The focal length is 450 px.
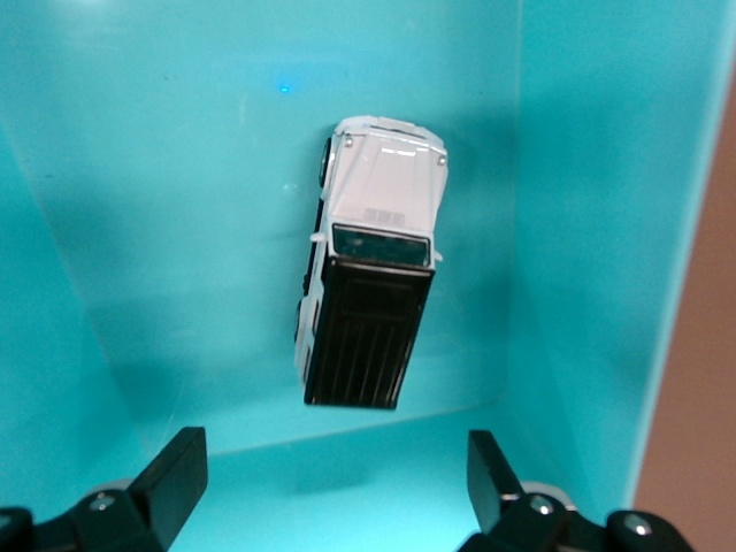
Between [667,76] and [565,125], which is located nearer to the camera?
[667,76]

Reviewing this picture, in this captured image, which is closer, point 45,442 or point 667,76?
point 667,76

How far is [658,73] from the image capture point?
12.9 centimetres

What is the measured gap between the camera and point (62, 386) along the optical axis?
0.195 metres

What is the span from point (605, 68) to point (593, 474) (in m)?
0.163

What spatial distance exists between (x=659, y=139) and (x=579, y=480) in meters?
0.152

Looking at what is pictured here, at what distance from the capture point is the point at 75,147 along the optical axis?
18.1 cm

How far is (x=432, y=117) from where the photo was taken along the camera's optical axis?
198 mm

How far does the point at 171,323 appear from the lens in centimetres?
22.0

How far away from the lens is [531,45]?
185mm

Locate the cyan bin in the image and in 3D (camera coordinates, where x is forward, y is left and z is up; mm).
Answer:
[598,230], at (165, -85, 18)

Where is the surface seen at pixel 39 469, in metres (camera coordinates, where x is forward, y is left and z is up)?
(0.178, 0.134, -0.078)

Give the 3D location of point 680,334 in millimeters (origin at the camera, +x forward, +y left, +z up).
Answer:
(276, -194, -35)

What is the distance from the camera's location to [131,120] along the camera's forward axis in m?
0.180

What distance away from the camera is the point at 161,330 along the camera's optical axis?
0.726ft

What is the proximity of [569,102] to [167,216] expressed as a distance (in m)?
0.174

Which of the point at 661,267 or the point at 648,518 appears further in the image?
the point at 661,267

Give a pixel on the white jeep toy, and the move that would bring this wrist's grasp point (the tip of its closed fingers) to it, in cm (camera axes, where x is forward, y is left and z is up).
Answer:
(370,262), offset (0.2, -1.1, 6.5)

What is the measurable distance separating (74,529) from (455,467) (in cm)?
19.1
